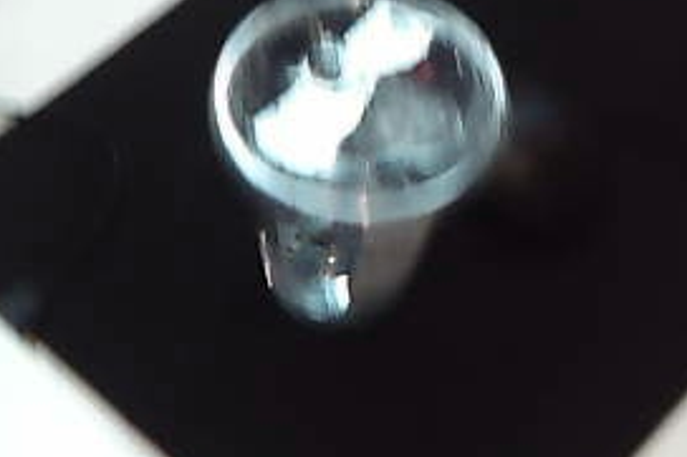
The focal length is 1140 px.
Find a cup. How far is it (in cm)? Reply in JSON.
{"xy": [359, 130], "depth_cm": 36.1}
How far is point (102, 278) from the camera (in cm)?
46.0
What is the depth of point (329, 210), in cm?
35.0
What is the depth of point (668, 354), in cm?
43.9
